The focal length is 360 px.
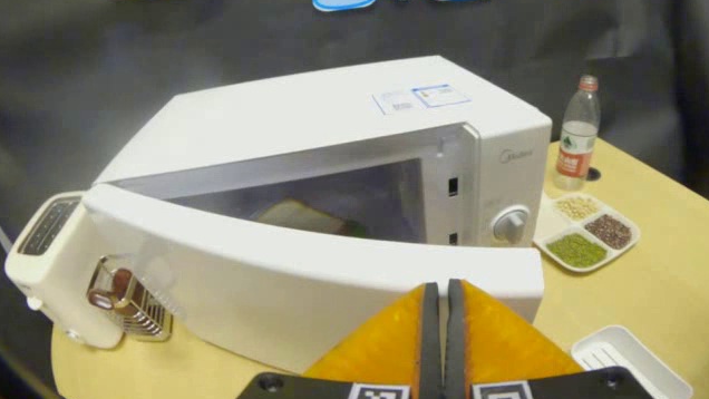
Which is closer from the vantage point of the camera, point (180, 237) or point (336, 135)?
point (180, 237)

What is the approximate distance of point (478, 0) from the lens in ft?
1.857

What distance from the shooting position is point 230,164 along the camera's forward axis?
0.276 metres

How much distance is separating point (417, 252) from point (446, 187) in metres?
0.187

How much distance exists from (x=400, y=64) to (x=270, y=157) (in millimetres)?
299

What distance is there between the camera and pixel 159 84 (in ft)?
1.740

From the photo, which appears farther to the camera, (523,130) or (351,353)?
(523,130)

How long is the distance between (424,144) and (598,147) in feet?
2.005

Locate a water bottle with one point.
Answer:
(579, 119)

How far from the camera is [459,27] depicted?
1.964 ft

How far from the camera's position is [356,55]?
605 millimetres

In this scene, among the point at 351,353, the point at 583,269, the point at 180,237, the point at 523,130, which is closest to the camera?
the point at 351,353

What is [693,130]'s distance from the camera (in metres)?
0.598

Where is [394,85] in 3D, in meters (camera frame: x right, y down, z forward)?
(0.043, -0.147, 0.386)

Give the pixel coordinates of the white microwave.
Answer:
(324, 125)

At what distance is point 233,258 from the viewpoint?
0.181 m

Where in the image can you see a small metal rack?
[129,286]

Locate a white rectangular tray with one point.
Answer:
[632,365]

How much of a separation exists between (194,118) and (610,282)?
0.581 m

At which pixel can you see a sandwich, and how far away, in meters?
[298, 216], 0.505 meters

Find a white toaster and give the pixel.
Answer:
(47, 242)

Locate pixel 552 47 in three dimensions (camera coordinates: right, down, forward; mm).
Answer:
(435, -375, 633)

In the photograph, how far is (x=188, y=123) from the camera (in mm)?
369
